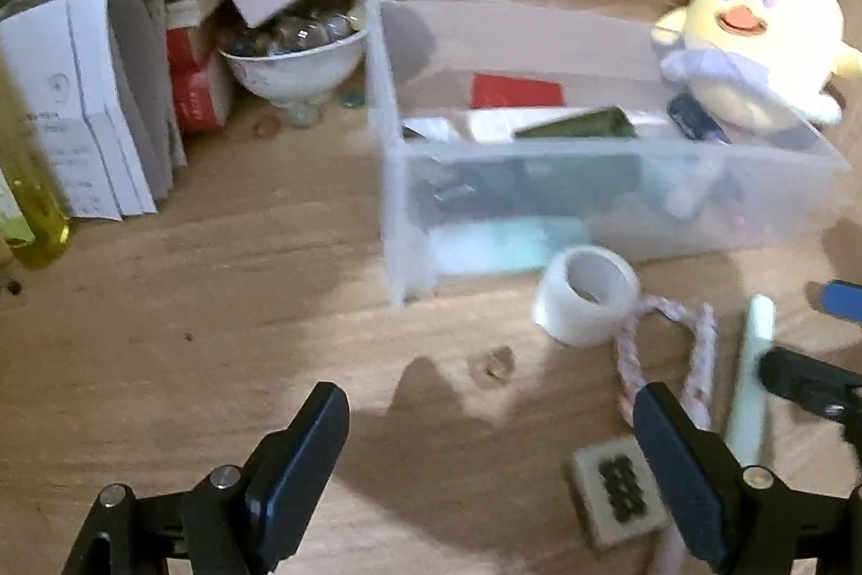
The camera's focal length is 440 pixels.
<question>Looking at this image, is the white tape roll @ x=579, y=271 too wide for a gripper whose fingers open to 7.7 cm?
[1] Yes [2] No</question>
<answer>[2]</answer>
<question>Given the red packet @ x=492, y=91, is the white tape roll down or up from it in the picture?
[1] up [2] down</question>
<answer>[2]</answer>
